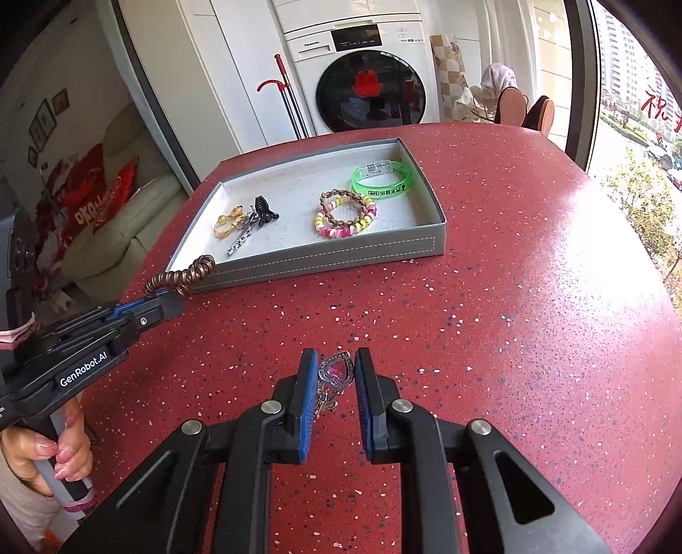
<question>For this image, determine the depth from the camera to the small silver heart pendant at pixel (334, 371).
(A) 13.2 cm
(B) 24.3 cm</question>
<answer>(A) 13.2 cm</answer>
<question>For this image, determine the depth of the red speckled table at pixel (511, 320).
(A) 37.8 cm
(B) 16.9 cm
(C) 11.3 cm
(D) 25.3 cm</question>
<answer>(B) 16.9 cm</answer>
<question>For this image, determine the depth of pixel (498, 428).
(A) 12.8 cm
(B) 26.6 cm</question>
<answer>(A) 12.8 cm</answer>
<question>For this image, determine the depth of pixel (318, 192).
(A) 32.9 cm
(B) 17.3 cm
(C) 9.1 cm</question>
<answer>(A) 32.9 cm</answer>
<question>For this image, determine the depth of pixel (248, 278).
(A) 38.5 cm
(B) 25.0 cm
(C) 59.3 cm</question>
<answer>(B) 25.0 cm</answer>
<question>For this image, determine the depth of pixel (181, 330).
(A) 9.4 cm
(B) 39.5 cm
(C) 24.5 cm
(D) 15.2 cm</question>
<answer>(C) 24.5 cm</answer>
